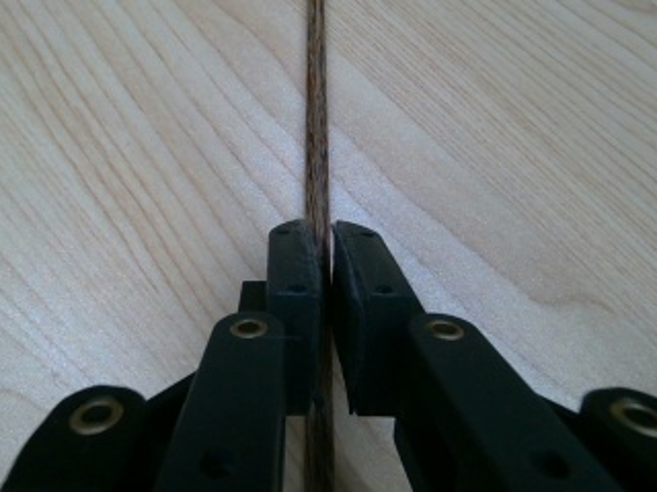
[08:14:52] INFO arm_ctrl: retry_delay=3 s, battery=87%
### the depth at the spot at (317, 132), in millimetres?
about 128 millimetres

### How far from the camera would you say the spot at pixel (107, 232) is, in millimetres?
about 111 millimetres

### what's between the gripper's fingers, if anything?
a long, thin, dark brown strip

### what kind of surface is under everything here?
it's a pale surface with a wood grain pattern.

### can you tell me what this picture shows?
two black gripper fingers are on either side of a long, thin brown strip over a light wood-grain surface.

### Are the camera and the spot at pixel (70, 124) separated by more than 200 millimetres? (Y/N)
N

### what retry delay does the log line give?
the retry delay is 3 s.

